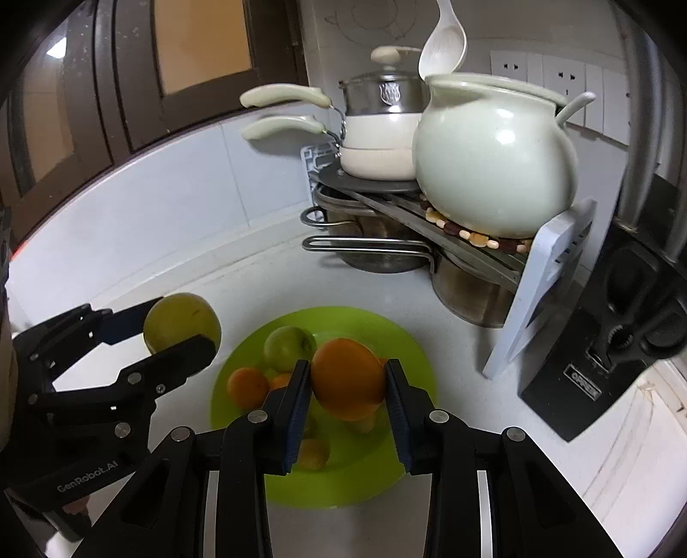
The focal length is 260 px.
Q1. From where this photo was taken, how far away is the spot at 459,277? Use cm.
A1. Approximately 27.2 centimetres.

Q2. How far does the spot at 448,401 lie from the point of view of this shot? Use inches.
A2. Approximately 8.9 inches.

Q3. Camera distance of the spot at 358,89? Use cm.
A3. Approximately 26.0 centimetres.

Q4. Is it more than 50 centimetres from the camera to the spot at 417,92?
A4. No.

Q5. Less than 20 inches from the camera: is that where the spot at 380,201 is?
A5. Yes.

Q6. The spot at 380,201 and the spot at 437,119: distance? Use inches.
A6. Approximately 5.0 inches.

